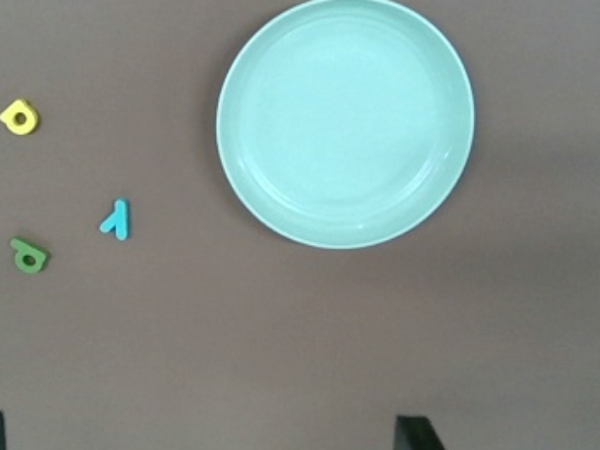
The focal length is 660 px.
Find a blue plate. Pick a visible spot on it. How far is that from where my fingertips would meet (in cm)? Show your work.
Where the fingertips would meet: pixel (206, 430), depth ≈ 16.4 cm
Blue plate: pixel (345, 101), depth ≈ 52.5 cm
Forward = object depth - fingertip depth = 52.5 - 16.4 = 36.1 cm
Right of the fingertips ≈ 8.7 cm
Down from the fingertips ≈ -13.0 cm
Distance = √(forward² + right² + down²) = √(36.1² + 8.7² + (-13.0)²) = 39.3 cm
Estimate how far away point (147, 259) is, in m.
0.57
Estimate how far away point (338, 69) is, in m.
0.52
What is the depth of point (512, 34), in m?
0.51
